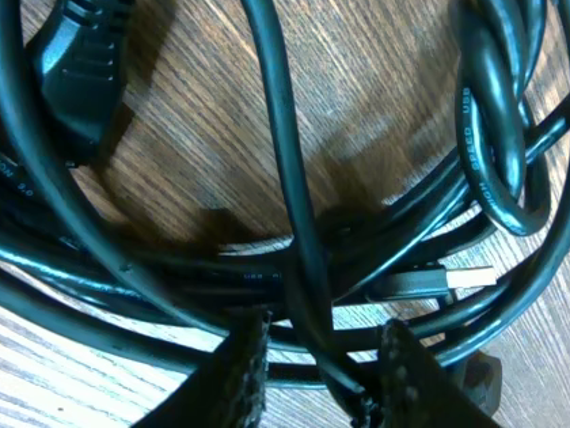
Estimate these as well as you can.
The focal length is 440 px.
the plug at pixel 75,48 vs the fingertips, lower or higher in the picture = higher
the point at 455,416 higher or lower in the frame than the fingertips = lower
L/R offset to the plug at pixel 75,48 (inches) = 1.4 to the left
